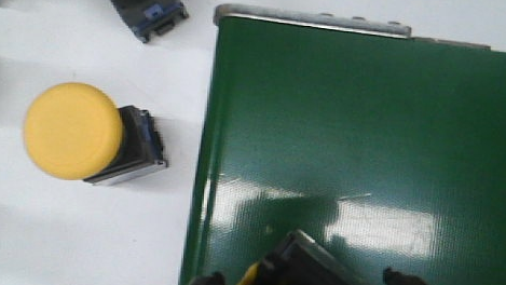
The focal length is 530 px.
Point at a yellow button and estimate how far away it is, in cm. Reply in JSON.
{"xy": [74, 129], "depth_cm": 20.7}
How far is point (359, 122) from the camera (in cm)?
21.4
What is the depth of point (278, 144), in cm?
21.4
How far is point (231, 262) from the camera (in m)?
0.211
